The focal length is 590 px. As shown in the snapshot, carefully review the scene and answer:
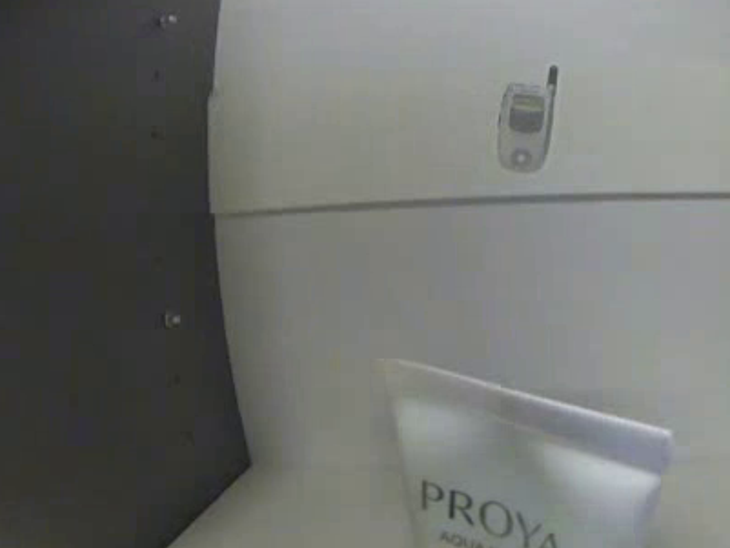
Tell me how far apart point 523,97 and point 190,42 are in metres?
0.183

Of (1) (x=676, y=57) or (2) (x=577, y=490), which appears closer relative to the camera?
(2) (x=577, y=490)

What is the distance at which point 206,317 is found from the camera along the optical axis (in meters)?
0.315

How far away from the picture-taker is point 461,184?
0.282 m

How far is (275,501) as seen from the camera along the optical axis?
294 mm

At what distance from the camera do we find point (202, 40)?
0.299 m

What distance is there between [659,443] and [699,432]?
247mm

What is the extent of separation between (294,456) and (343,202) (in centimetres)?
16.9

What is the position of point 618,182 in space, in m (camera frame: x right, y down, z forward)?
(0.120, -0.052, 0.261)

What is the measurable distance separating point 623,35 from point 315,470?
1.052 feet

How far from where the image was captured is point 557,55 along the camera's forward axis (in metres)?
0.262

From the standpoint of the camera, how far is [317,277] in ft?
1.010

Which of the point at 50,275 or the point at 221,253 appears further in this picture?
the point at 221,253

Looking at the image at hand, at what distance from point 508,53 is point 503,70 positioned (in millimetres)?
11

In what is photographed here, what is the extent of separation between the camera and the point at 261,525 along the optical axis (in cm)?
27.0

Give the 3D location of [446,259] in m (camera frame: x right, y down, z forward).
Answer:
(0.040, -0.008, 0.289)

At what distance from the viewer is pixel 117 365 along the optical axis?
0.243 m

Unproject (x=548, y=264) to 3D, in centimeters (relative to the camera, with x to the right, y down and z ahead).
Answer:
(8.9, -0.5, 27.6)

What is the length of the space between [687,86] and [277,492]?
329 mm

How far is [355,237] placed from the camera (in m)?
0.300

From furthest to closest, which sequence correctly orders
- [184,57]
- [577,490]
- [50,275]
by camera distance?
[184,57] → [50,275] → [577,490]

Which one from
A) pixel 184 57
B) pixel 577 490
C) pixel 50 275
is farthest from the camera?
pixel 184 57
